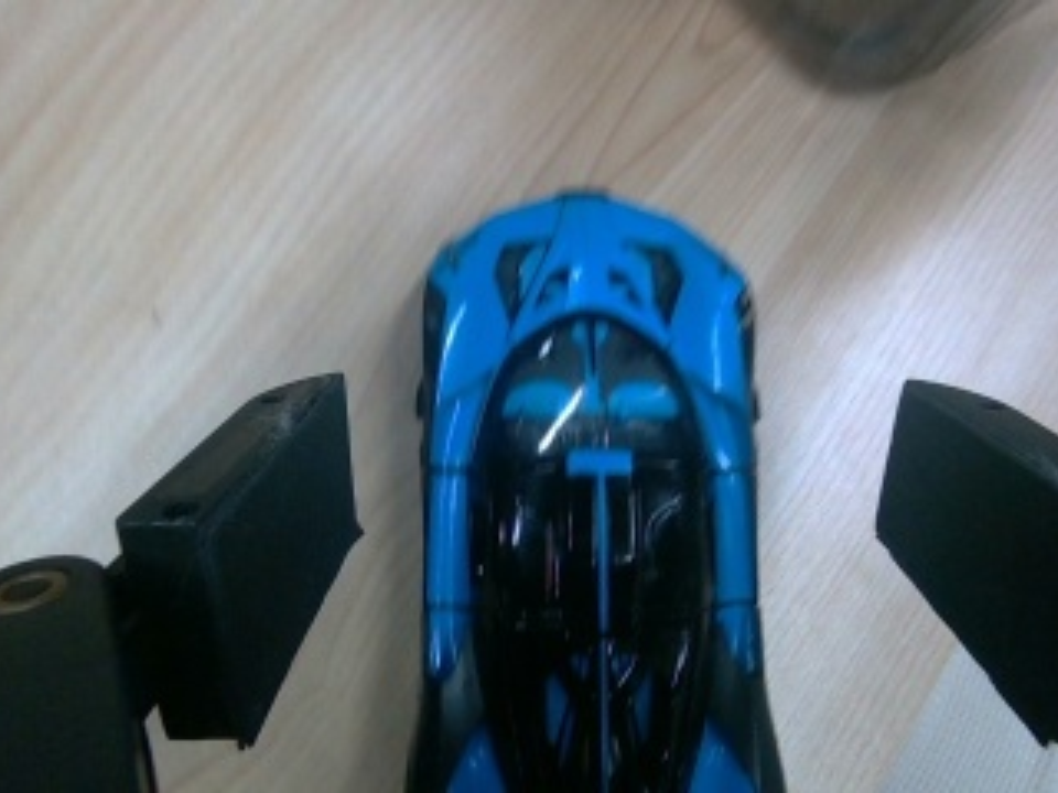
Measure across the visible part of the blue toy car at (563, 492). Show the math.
Real size: about 6.2 cm
Endpoints: (424, 492), (752, 492)
Size in pixels = 752 - 424 = 328 px
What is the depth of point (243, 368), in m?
0.161
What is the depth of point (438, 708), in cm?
12.4
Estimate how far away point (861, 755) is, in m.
0.150
